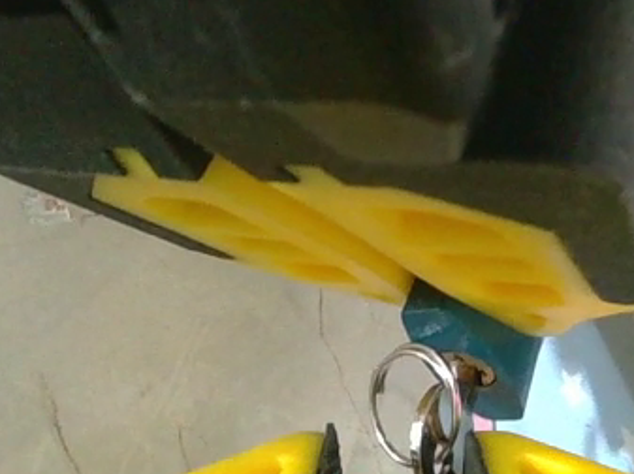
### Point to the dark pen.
Can't see any dark pen

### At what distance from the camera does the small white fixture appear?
Can't see any small white fixture

